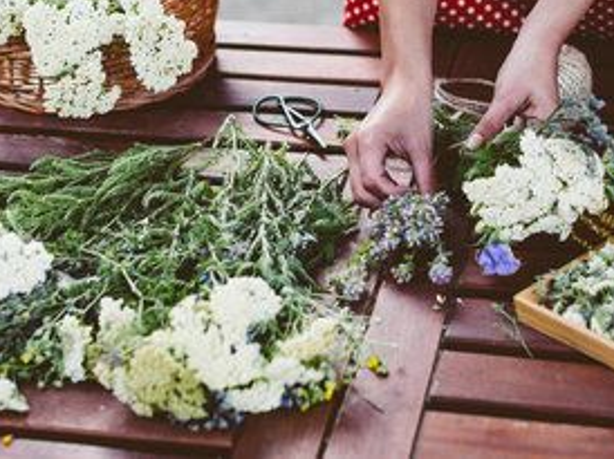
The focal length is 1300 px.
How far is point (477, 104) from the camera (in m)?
1.71
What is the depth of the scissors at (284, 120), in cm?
176.6
